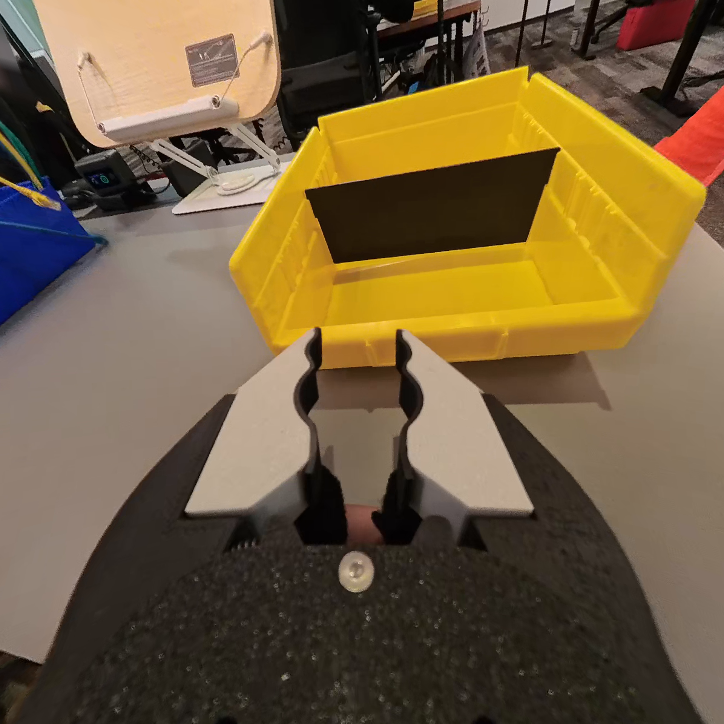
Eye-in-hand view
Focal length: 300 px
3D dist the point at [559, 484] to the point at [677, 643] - 12.0 centimeters.
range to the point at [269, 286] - 19.1 centimeters.
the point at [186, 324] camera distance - 31.6 centimeters.
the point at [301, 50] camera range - 144.7 centimeters.
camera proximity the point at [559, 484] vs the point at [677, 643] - The point at [559, 484].
